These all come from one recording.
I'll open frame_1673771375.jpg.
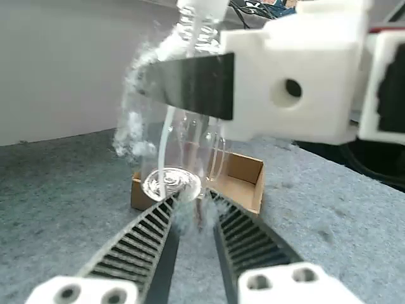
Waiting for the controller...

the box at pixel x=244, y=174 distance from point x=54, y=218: 271 millimetres
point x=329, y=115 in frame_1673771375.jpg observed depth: 88 millimetres
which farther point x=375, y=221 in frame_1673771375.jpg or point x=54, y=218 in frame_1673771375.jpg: point x=375, y=221 in frame_1673771375.jpg
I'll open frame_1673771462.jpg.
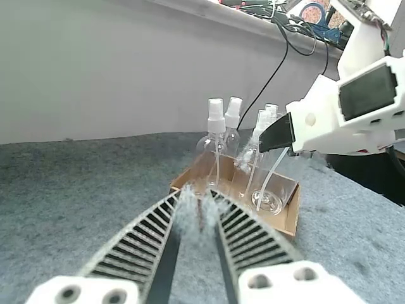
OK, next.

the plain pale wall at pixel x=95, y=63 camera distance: 445 millimetres
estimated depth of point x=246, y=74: 666 millimetres
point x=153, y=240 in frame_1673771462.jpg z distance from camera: 102 millimetres
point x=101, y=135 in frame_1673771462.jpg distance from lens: 507 millimetres
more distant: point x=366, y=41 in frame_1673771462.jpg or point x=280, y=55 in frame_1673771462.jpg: point x=280, y=55 in frame_1673771462.jpg
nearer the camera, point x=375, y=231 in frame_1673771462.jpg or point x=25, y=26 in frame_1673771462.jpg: point x=25, y=26 in frame_1673771462.jpg
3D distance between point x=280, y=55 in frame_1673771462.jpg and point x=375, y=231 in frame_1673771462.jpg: 457 millimetres
